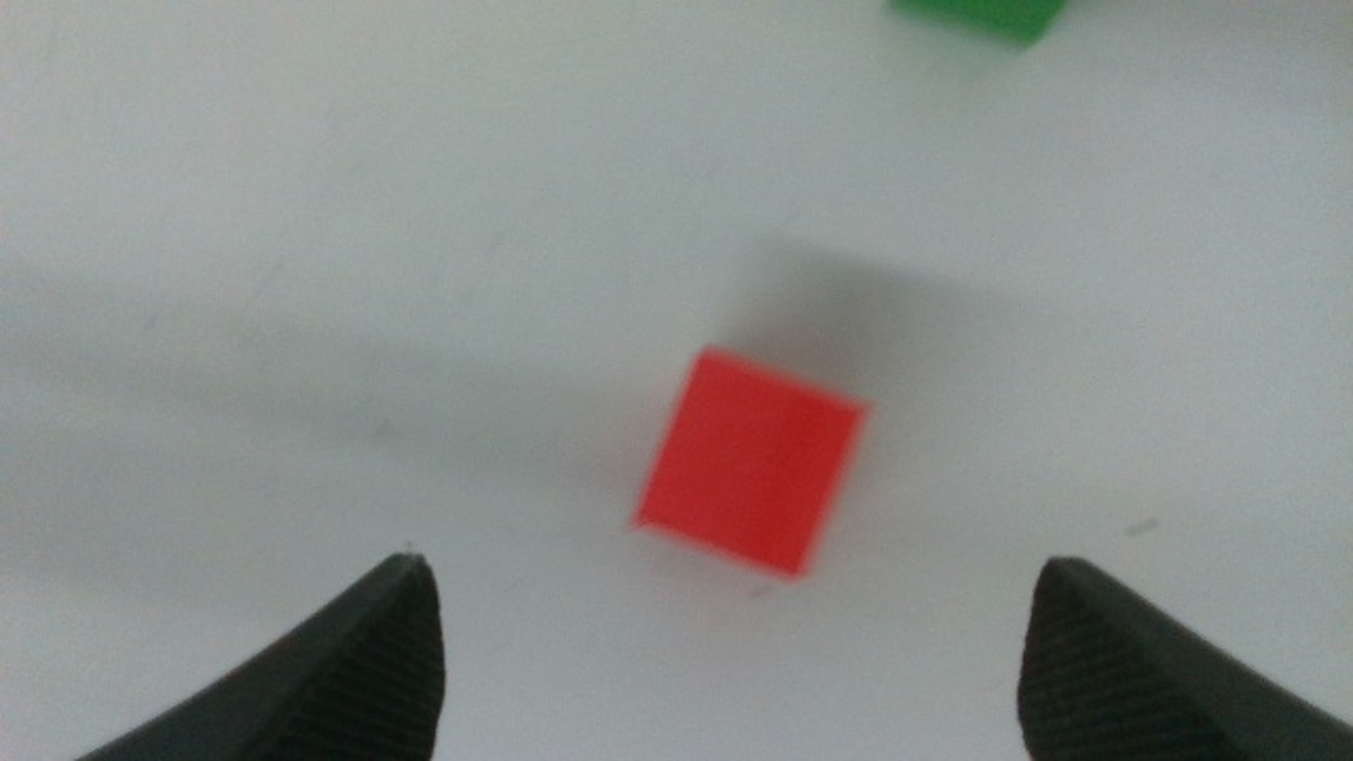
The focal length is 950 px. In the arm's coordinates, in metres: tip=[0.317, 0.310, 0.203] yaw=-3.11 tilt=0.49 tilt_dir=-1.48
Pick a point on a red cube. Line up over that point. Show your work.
Red cube: pixel (753, 457)
Where the gripper would land: (717, 557)
Offset right in the image ≈ 0.008 m
Offset up in the image ≈ 0.027 m
Image right, in the arm's axes = (cos(yaw), sin(yaw)) = (cos(-3.11), sin(-3.11)) = (-1.000, -0.032)
Image up, in the arm's axes = (-sin(yaw), cos(yaw)) = (0.032, -1.000)
Move = offset right · image right + offset up · image up = 0.008 · (-1.000, -0.032) + 0.027 · (0.032, -1.000) = (-0.007, -0.027) m
Goal = tip + move = (0.317, 0.310) + (-0.007, -0.027) = (0.310, 0.283) m
Distance to move = √((-0.007)² + (-0.027)²) = 0.028 m
Already lined up (within 0.02 m)? 0.028 ≥ 0.02, so no
